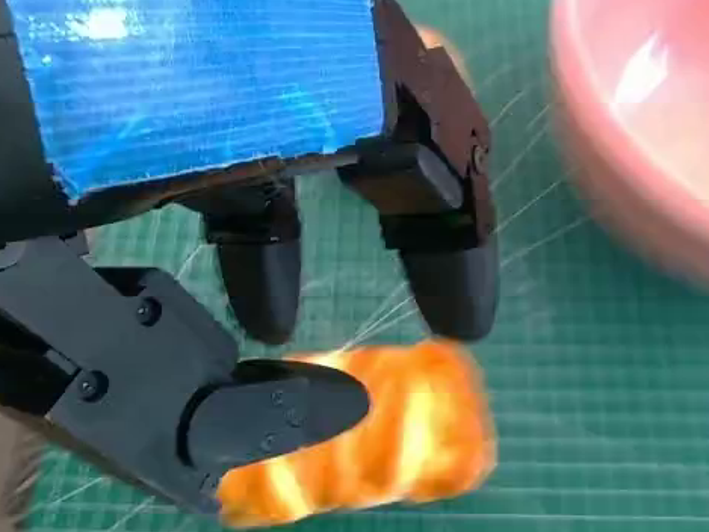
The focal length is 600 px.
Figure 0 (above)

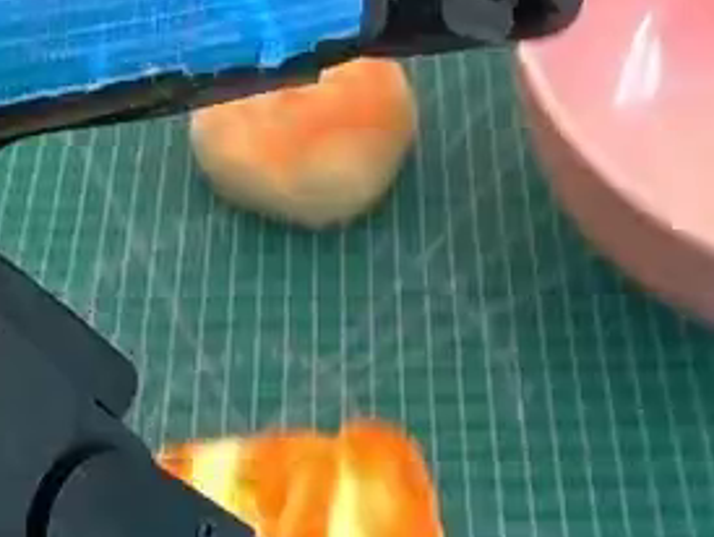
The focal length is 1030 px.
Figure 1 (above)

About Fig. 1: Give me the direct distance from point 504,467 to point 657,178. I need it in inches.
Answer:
4.8 inches.
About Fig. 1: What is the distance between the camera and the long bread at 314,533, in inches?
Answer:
10.5 inches.
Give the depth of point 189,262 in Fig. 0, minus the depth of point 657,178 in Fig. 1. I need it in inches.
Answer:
-3.0 inches.
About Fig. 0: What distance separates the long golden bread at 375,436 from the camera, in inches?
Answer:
8.2 inches.
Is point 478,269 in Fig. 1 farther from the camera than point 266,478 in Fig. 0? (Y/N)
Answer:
Y.
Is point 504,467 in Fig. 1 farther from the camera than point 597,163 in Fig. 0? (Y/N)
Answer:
Y.
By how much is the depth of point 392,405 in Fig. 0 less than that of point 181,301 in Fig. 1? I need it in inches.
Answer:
5.6 inches.
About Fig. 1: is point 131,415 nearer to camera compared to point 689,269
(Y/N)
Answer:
N.
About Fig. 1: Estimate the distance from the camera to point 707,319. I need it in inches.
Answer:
11.8 inches.
